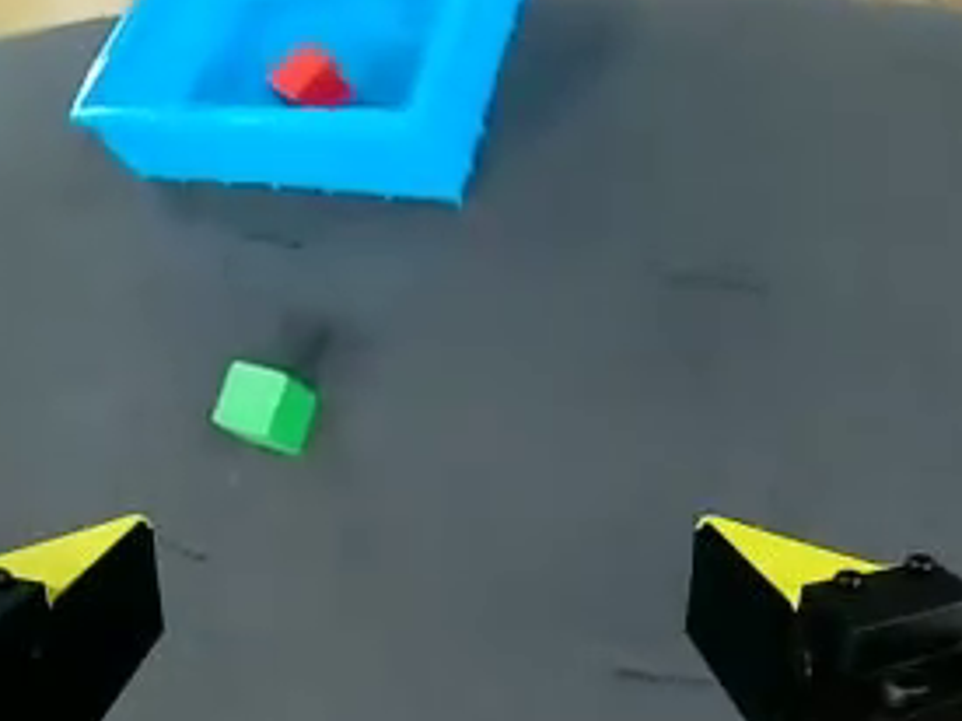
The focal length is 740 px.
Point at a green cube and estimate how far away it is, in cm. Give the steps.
Pixel: (267, 407)
Opposite edges: (223, 387), (314, 424)
Apparent size = √((314 - 223)² + (424 - 387)²) = 98 px
Physical size ≈ 4.3 cm
Depth = focal length · physical size / apparent size = 740 · 4.3 / 98 = 32.5 cm
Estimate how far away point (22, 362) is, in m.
0.39
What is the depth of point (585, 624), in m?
0.25
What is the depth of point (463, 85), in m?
0.34
